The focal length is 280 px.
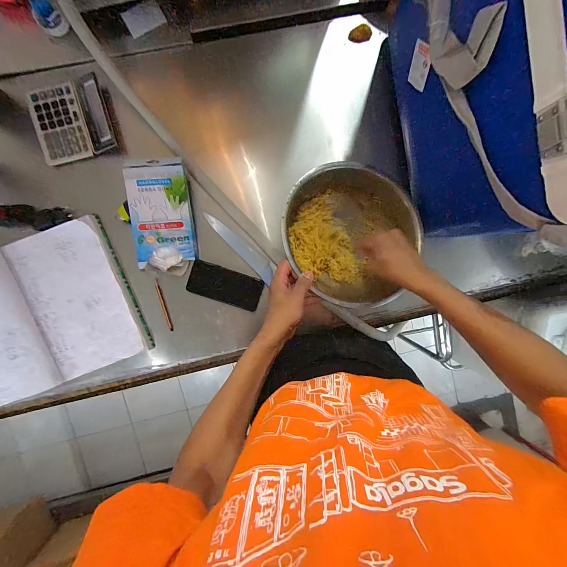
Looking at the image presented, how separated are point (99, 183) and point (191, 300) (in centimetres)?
30.6

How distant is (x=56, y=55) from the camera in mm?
600

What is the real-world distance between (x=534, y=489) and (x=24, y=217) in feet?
2.741

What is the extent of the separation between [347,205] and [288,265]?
0.236 meters

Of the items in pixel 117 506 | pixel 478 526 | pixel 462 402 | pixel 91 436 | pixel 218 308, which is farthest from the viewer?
pixel 462 402

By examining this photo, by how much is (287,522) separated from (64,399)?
0.631m

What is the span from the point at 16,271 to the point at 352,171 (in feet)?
2.361

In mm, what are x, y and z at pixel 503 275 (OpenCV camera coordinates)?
(531, -18, 665)

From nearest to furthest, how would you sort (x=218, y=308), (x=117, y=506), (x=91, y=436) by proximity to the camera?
(x=117, y=506) → (x=218, y=308) → (x=91, y=436)

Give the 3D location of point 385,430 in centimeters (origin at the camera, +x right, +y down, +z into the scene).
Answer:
(11.0, 15.7, 29.5)

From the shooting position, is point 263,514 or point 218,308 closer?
point 263,514

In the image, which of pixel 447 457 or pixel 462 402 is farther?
pixel 462 402

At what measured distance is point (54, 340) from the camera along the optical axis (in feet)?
1.930

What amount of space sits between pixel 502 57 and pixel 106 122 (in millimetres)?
692

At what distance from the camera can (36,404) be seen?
56.1 cm

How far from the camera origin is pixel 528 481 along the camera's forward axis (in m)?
0.206

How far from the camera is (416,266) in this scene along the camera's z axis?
0.448m

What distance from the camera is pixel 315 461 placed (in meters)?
0.254

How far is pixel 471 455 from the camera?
24.1 cm

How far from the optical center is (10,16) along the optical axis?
22.07 inches

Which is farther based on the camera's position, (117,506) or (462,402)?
(462,402)

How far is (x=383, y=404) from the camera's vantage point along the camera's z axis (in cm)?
31.9

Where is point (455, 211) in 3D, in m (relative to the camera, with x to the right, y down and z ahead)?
(0.394, -0.165, 0.629)
